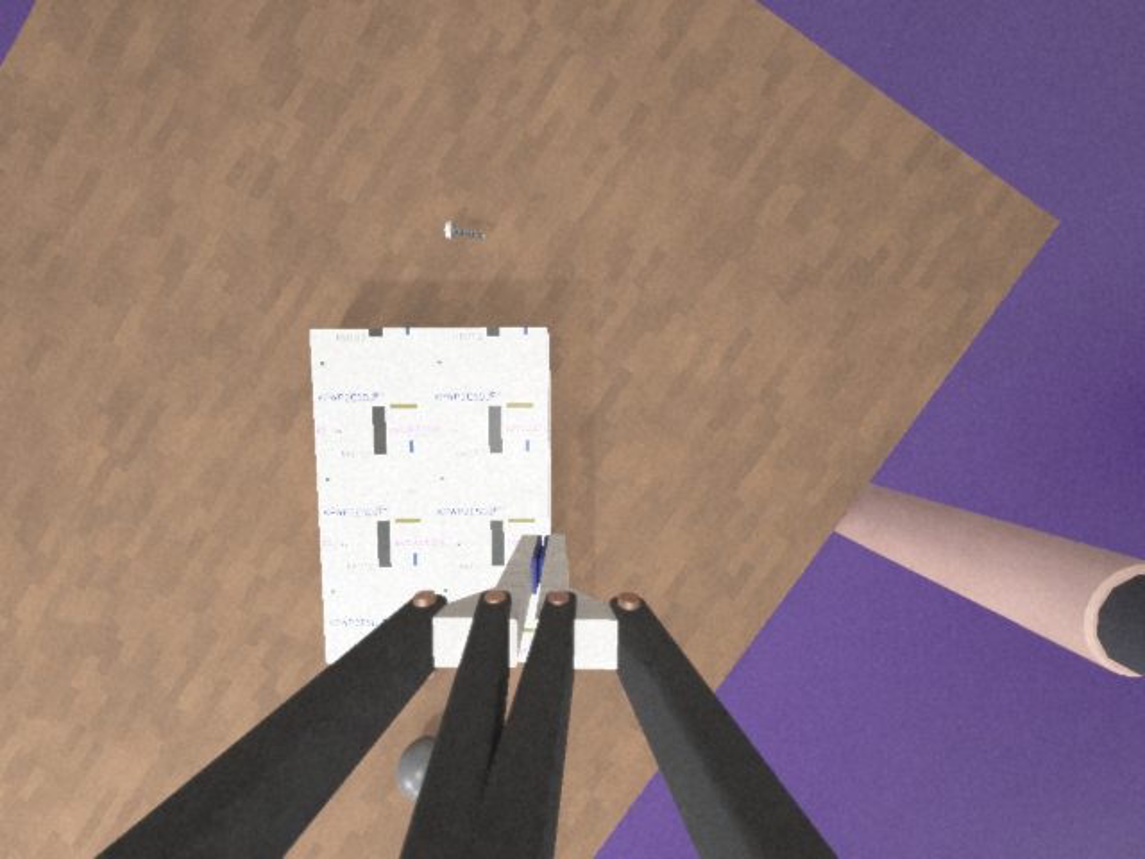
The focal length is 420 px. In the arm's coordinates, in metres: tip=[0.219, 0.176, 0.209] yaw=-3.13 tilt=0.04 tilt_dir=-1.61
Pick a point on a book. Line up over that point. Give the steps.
Book: pixel (426, 466)
Where the gripper would land: (562, 461)
Gap right in the picture ≈ -0.098 m
Gap up in the picture ≈ 0.000 m
Picture right, in the arm's axes = (cos(yaw), sin(yaw)) = (cos(-3.13), sin(-3.13)) = (-1.000, -0.012)
Picture up, in the arm's axes = (-sin(yaw), cos(yaw)) = (0.012, -1.000)
Move = gap right · picture right + gap up · picture up = -0.098 · (-1.000, -0.012) + 0.000 · (0.012, -1.000) = (0.098, 0.001) m
Target = tip + move = (0.219, 0.176) + (0.098, 0.001) = (0.317, 0.177) m
Distance to move = √(0.098² + 0.001²) = 0.098 m
Lined up to begin with (within 0.02 m)? 0.098 ≥ 0.02, so no
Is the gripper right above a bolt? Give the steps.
Bolt: pixel (460, 231)
Where the gripper would land: (562, 461)
Gap right in the picture ≈ -0.077 m
Gap up in the picture ≈ 0.175 m
Picture right, in the arm's axes = (cos(yaw), sin(yaw)) = (cos(-3.13), sin(-3.13)) = (-1.000, -0.012)
Picture up, in the arm's axes = (-sin(yaw), cos(yaw)) = (0.012, -1.000)
Move = gap right · picture right + gap up · picture up = -0.077 · (-1.000, -0.012) + 0.175 · (0.012, -1.000) = (0.079, -0.174) m
Target = tip + move = (0.219, 0.176) + (0.079, -0.174) = (0.298, 0.002) m
Distance to move = √(0.079² + (-0.174)²) = 0.191 m
Lined up (within 0.02 m)? 0.191 ≥ 0.02, so no
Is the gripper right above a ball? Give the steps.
Ball: pixel (414, 766)
Where the gripper would land: (562, 461)
Gap right in the picture ≈ -0.110 m
Gap up in the picture ≈ -0.228 m
Picture right, in the arm's axes = (cos(yaw), sin(yaw)) = (cos(-3.13), sin(-3.13)) = (-1.000, -0.012)
Picture up, in the arm's axes = (-sin(yaw), cos(yaw)) = (0.012, -1.000)
Move = gap right · picture right + gap up · picture up = -0.110 · (-1.000, -0.012) + (-0.228) · (0.012, -1.000) = (0.107, 0.229) m
Target = tip + move = (0.219, 0.176) + (0.107, 0.229) = (0.326, 0.405) m
Distance to move = √(0.107² + 0.229²) = 0.253 m
Lined up (within 0.02 m)? 0.253 ≥ 0.02, so no
